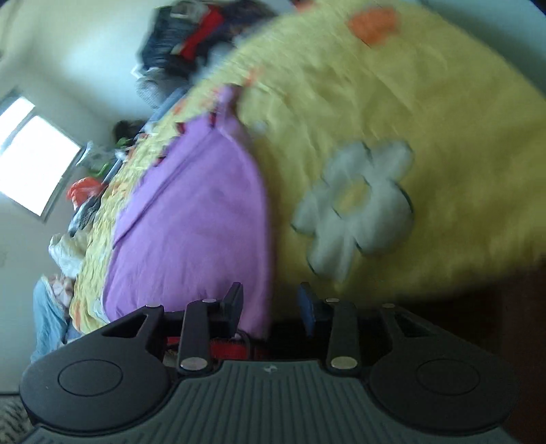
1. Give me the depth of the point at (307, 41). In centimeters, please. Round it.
Approximately 39 centimeters.
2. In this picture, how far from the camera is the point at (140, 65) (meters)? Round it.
2.14 meters from the camera.
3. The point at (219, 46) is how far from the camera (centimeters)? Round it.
Looks like 175 centimeters.
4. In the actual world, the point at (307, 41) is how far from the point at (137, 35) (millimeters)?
It comes to 2692 millimeters.
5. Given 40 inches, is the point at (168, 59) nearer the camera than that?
nope
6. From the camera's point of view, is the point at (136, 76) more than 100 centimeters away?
yep
